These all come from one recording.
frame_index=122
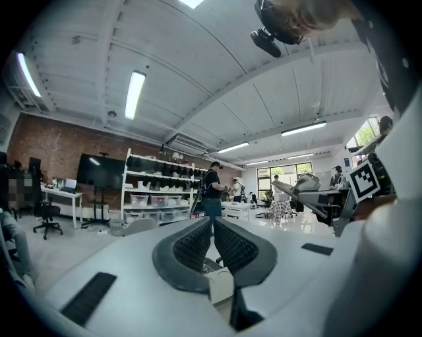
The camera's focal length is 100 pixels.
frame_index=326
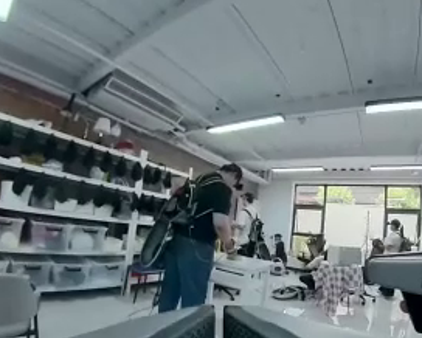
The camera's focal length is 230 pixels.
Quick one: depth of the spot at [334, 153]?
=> 4.42 m
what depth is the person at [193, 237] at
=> 1.80 m
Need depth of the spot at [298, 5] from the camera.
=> 1.67 m
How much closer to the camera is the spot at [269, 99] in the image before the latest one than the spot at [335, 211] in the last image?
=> 3.48 m
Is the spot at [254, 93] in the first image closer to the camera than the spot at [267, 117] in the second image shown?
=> yep
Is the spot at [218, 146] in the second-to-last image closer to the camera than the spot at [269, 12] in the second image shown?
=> nope
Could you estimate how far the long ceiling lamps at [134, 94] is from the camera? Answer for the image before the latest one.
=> 1.11 m
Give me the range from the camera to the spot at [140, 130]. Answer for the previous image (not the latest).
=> 2.73 m
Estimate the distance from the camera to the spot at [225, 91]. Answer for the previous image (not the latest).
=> 1.45 m
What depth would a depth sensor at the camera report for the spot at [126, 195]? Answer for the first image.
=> 2.15 m
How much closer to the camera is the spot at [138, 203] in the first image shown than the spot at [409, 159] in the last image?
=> 1.68 m
